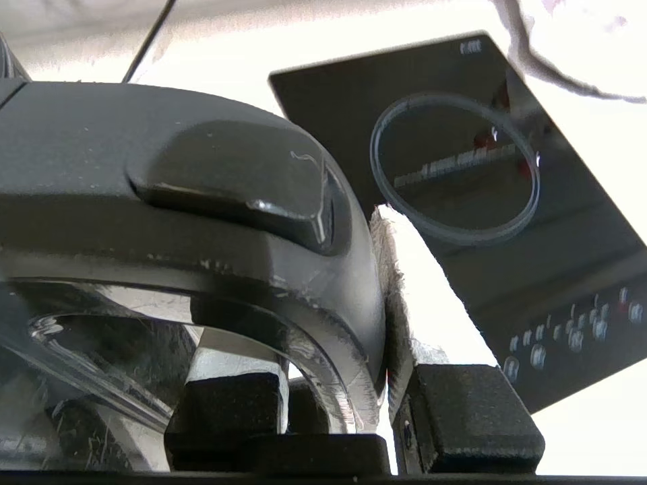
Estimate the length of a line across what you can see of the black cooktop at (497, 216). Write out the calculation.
Physical span ≈ 43.2 cm
Edge pixels: (371, 55), (617, 370)
Span in the image = √((617 - 371)² + (370 - 55)²) = 400 px
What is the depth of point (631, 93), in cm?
53.1
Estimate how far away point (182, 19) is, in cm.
47.0
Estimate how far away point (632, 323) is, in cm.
42.4
